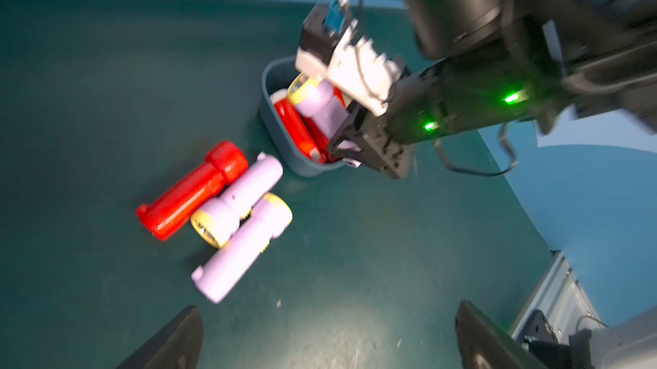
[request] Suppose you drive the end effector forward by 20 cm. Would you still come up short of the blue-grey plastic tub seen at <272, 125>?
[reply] yes
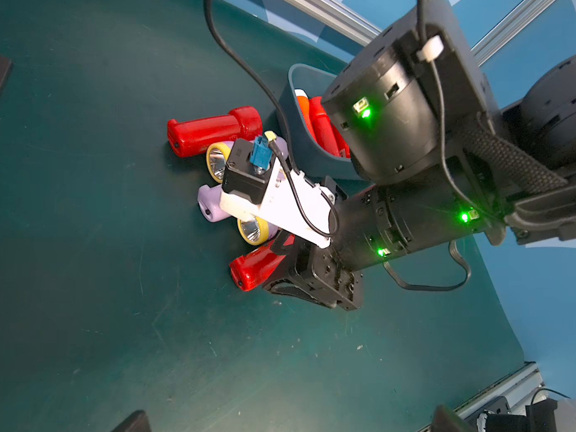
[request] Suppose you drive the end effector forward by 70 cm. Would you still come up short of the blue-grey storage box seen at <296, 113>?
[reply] no
